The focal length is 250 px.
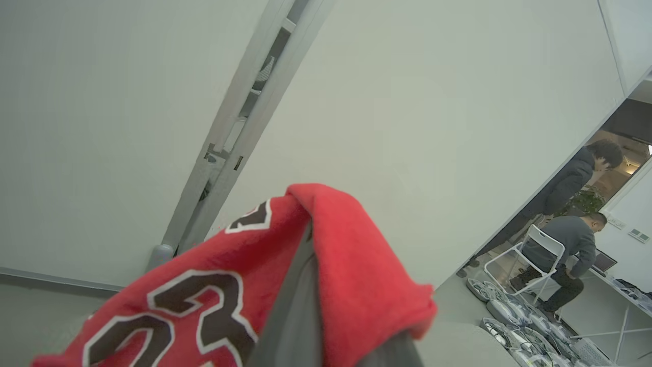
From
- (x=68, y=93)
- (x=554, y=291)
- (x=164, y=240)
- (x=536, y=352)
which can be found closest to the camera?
(x=68, y=93)

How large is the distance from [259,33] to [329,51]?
0.12 metres

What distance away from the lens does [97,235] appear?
496 millimetres

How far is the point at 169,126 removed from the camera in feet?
1.44

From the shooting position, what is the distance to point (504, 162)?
29.38 inches

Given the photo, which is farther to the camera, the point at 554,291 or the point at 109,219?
the point at 554,291

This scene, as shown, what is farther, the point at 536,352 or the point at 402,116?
the point at 536,352

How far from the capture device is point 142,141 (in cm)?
43.7

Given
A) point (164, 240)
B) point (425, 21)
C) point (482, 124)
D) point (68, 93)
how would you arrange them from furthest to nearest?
point (482, 124), point (164, 240), point (425, 21), point (68, 93)

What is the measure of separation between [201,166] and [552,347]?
2632 mm

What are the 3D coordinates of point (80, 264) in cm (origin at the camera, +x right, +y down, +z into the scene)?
(-52.8, 17.7, 51.6)

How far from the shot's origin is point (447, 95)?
0.57 meters

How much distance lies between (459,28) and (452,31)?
0.01m

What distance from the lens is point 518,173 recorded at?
31.42 inches

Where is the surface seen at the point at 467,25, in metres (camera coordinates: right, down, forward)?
(0.286, -0.316, 0.491)

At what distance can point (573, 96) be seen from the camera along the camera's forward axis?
0.68 metres

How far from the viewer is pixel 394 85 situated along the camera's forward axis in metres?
0.52

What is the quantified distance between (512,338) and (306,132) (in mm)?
1941

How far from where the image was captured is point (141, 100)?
0.41m

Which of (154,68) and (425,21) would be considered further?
(425,21)

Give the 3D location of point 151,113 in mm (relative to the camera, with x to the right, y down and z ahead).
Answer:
(-296, -118, 418)

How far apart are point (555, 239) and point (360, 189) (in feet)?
8.54

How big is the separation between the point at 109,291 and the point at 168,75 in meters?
0.56
